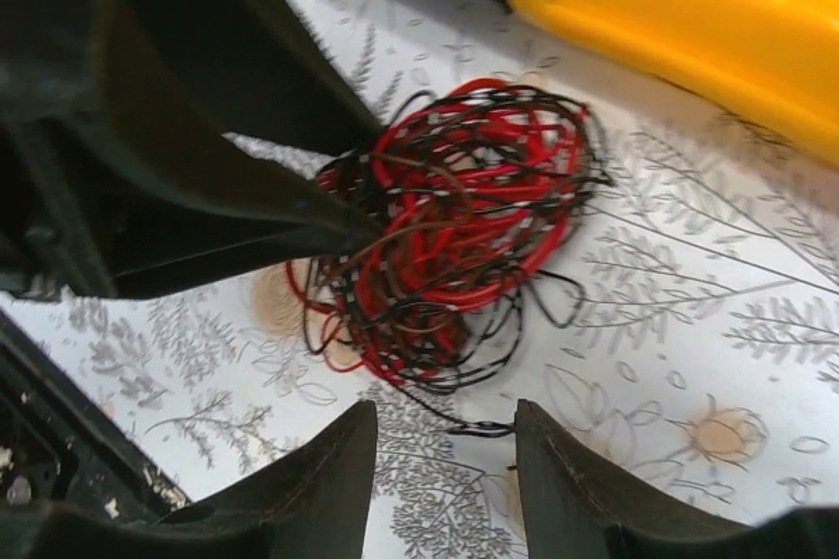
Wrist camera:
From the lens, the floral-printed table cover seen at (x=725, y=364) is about 0.17 m away.
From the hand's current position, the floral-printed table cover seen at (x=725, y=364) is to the right.
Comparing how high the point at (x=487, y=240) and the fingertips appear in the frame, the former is higher.
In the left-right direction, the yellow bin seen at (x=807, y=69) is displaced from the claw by 0.08 m to the right.
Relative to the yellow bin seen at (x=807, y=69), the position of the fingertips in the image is lower.
